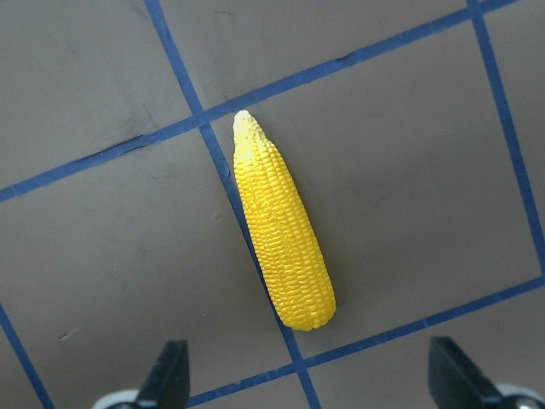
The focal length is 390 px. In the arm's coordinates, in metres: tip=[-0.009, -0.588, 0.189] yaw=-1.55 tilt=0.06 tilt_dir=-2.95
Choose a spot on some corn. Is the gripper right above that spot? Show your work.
Corn: at (284, 240)
Spot straight below the gripper: (289, 249)
Gap right in the picture ≈ -0.003 m
Gap up in the picture ≈ 0.007 m
Picture right, in the arm's axes = (cos(yaw), sin(yaw)) = (cos(-1.55), sin(-1.55)) = (0.021, -1.000)
Picture up, in the arm's axes = (-sin(yaw), cos(yaw)) = (1.000, 0.021)
Move = gap right × picture right + gap up × picture up = -0.003 × (0.021, -1.000) + 0.007 × (1.000, 0.021) = (0.007, 0.003) m
Goal = tip + move = (-0.009, -0.588) + (0.007, 0.003) = (-0.002, -0.585) m
Length of the move = √(0.007² + 0.003²) = 0.008 m
Lined up (within 0.02 m)? 0.008 < 0.02, so yes
